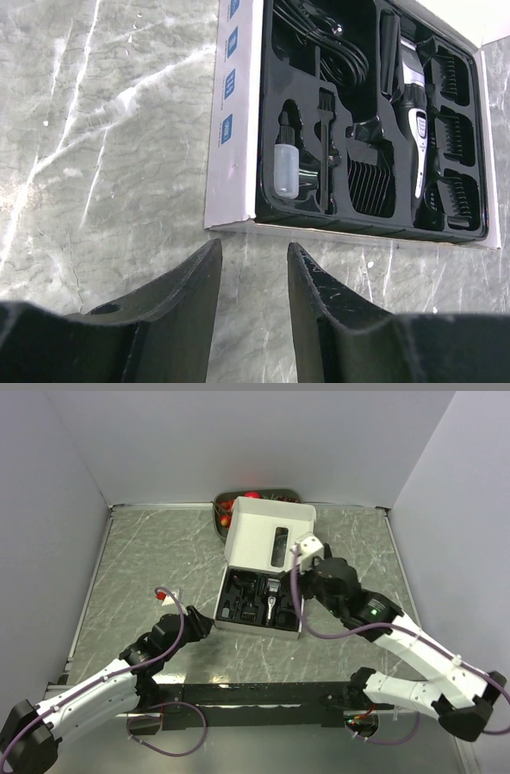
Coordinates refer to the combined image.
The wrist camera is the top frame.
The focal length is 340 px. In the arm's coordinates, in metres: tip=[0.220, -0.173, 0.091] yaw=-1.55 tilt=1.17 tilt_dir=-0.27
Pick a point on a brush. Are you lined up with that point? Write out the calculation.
Brush: at (325, 142)
Spot straight below the gripper: (188, 256)
Gap right in the picture ≈ 0.067 m
Gap up in the picture ≈ 0.074 m
Picture right, in the arm's axes = (cos(yaw), sin(yaw)) = (cos(-1.55), sin(-1.55)) = (0.021, -1.000)
Picture up, in the arm's axes = (-sin(yaw), cos(yaw)) = (1.000, 0.021)
Move = gap right × picture right + gap up × picture up = 0.067 × (0.021, -1.000) + 0.074 × (1.000, 0.021) = (0.075, -0.065) m
New position = tip + move = (0.220, -0.173) + (0.075, -0.065) = (0.295, -0.238) m
Length of the move = √(0.075² + (-0.065)²) = 0.099 m
Lined up (within 0.02 m)? 0.099 ≥ 0.02, so no
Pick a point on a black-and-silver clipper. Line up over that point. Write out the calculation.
Black-and-silver clipper: at (415, 112)
Spot straight below the gripper: (188, 256)
Gap right in the picture ≈ 0.170 m
Gap up in the picture ≈ 0.125 m
Picture right, in the arm's axes = (cos(yaw), sin(yaw)) = (cos(-1.55), sin(-1.55)) = (0.021, -1.000)
Picture up, in the arm's axes = (-sin(yaw), cos(yaw)) = (1.000, 0.021)
Move = gap right × picture right + gap up × picture up = 0.170 × (0.021, -1.000) + 0.125 × (1.000, 0.021) = (0.129, -0.167) m
New position = tip + move = (0.220, -0.173) + (0.129, -0.167) = (0.349, -0.340) m
Length of the move = √(0.129² + (-0.167)²) = 0.211 m
Lined up before moving (within 0.02 m)? 0.211 ≥ 0.02, so no
